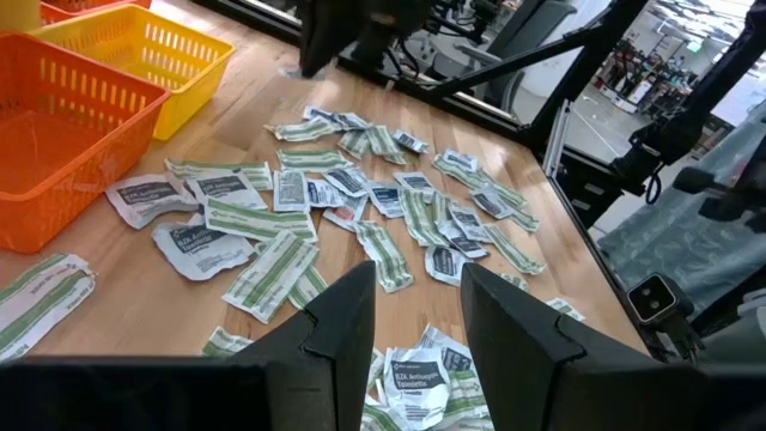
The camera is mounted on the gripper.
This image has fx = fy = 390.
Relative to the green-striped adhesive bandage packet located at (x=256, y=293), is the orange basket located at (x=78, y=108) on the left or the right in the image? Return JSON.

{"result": "left"}

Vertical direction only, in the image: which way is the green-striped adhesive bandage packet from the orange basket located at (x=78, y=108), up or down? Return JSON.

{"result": "down"}

